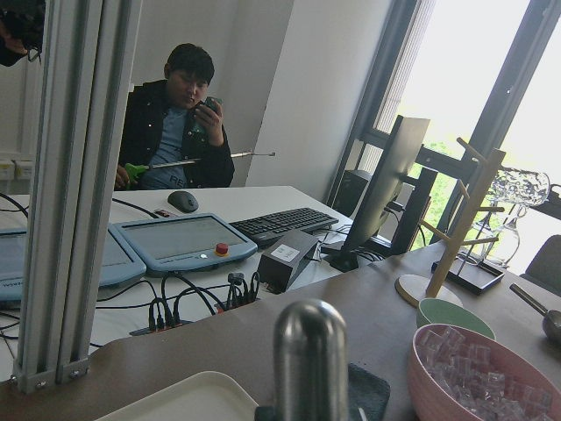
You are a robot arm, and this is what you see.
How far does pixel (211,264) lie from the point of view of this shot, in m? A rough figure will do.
0.91m
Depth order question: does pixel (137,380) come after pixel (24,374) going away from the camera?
yep
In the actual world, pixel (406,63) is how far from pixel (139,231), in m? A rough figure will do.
2.50m
